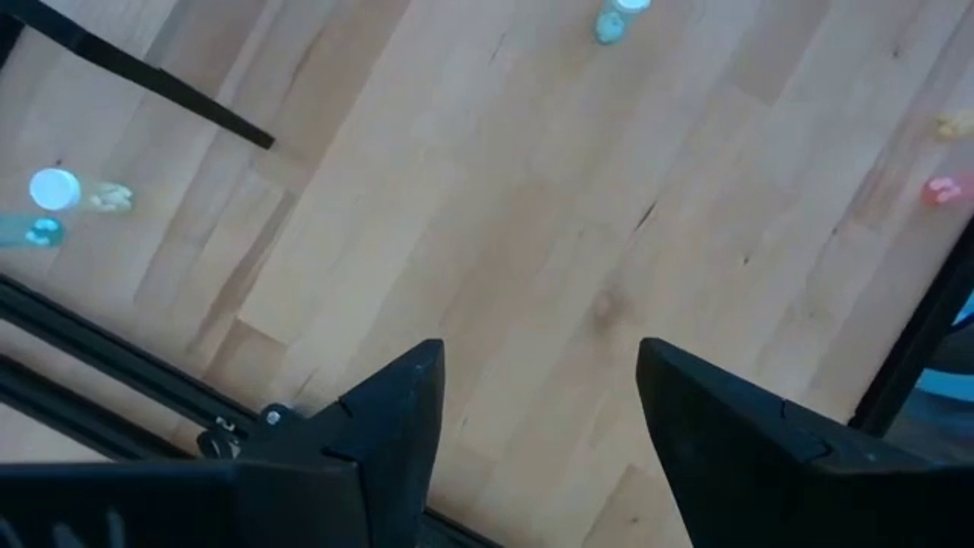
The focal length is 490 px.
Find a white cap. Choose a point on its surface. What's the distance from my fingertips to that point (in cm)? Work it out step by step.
Where the fingertips would meet: at (536, 365), depth ≈ 11.0 cm
White cap: at (55, 184), depth ≈ 31.2 cm
Forward = object depth - fingertip depth = 31.2 - 11.0 = 20.2 cm
Right of the fingertips ≈ -28.9 cm
Down from the fingertips ≈ -8.0 cm
Straight-line distance = sqrt(forward^2 + right^2 + down^2) = sqrt(20.2^2 + (-28.9)^2 + (-8.0)^2) = 36.2 cm
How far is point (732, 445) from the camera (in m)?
0.069
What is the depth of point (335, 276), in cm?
38.5
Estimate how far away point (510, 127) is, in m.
0.382
